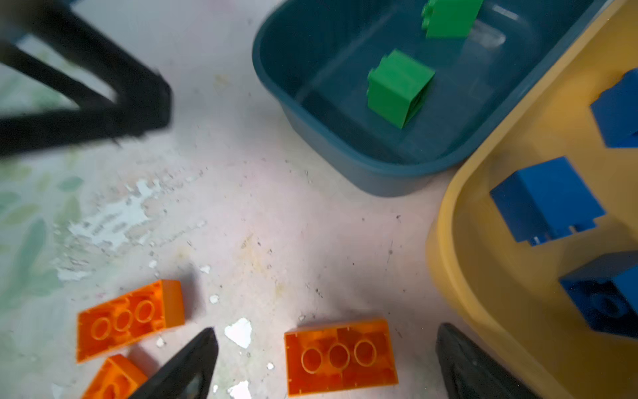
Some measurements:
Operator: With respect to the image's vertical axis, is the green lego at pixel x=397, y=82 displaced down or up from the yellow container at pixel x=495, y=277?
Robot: up
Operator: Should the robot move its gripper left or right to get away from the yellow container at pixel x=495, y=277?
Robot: left
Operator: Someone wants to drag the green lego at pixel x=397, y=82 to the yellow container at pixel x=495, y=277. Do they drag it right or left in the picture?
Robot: right
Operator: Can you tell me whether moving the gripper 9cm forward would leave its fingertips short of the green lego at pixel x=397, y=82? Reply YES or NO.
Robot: YES
